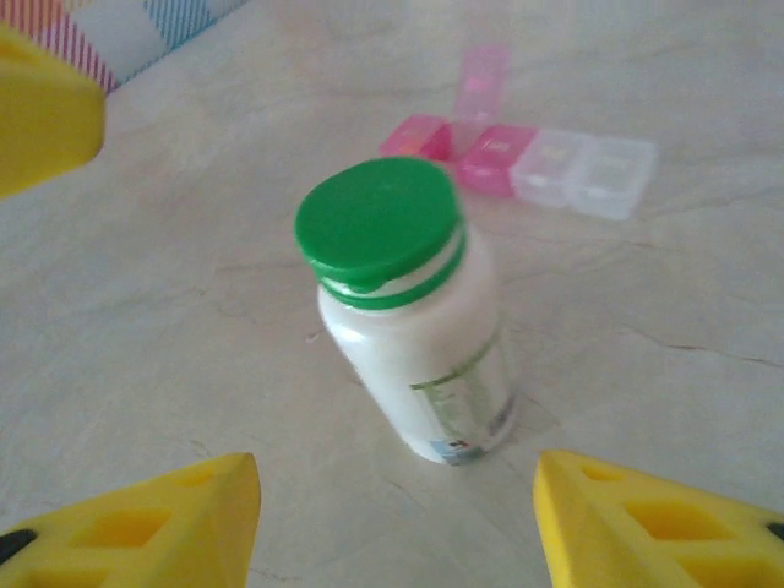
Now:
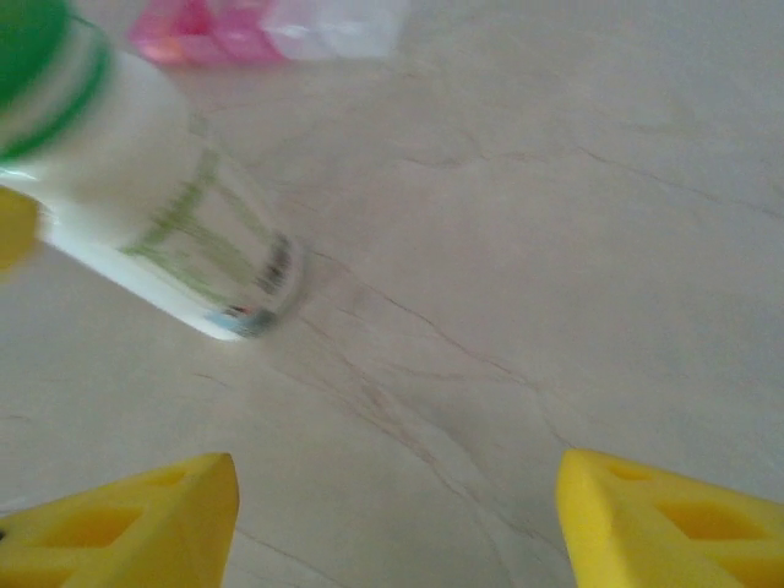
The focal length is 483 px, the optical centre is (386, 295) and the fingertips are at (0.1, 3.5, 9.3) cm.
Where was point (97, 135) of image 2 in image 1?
[445, 299]
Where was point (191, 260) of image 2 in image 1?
[454, 400]
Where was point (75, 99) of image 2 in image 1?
[442, 269]
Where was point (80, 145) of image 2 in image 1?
[431, 304]
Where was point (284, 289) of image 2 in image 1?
[502, 432]
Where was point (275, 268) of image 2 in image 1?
[504, 414]
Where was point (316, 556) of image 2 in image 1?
out of view
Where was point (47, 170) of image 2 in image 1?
[400, 319]
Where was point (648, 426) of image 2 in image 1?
out of view
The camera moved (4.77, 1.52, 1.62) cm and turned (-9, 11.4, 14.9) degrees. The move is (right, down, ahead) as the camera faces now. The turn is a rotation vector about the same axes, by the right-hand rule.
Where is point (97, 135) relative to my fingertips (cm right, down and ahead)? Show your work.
Match in image 1: (445, 299)
Lens distortion: small
With the camera's turn undone = (445, 299) rotated by (9, -11.4, -14.9) degrees = (339, 220)
Shift in x = 339 − 97 = 242 px
Pixels from centre = 339 − 386 = -47 px
Depth = (focal length × move right − pixels from centre × move ahead) ÷ shift = (483 × 4.77 − (-47) × 1.62) ÷ 242 = (2303.91 − (-76.14)) ÷ 242 = 2380.05 ÷ 242 = 9.8 cm
Right of the camera = (x − centre x) × depth ÷ focal length = (97 − 386) × 9.8 ÷ 483 = -5.9 cm
Down from the camera = (y − centre y) × depth ÷ focal length = (135 − 295) × 9.8 ÷ 483 = -3.2 cm
Offset = (right, down, depth) − fingertips = (-5.9, -3.2, 9.8) − (0.1, 3.5, 9.3) = (-6.0, -6.7, 0.5) cm
Is that point where the fingertips would close? no
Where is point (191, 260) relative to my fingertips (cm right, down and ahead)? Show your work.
Match in image 1: (454, 400)
Lens distortion: small
With the camera's turn undone = (454, 400) rotated by (9, -11.4, -14.9) degrees = (372, 314)
Shift in x = 372 − 191 = 181 px
Pixels from centre = 372 − 386 = -14 px
Depth = (focal length × move right − pixels from centre × move ahead) ÷ shift = (483 × 4.77 − (-14) × 1.62) ÷ 181 = (2303.91 − (-22.68)) ÷ 181 = 2326.59 ÷ 181 = 12.9 cm
Right of the camera = (x − centre x) × depth ÷ focal length = (191 − 386) × 12.9 ÷ 483 = -5.2 cm
Down from the camera = (y − centre y) × depth ÷ focal length = (260 − 295) × 12.9 ÷ 483 = -0.9 cm
Offset = (right, down, depth) − fingertips = (-5.2, -0.9, 12.9) − (0.1, 3.5, 9.3) = (-5.3, -4.4, 3.6) cm
Is that point where the fingertips would close? no
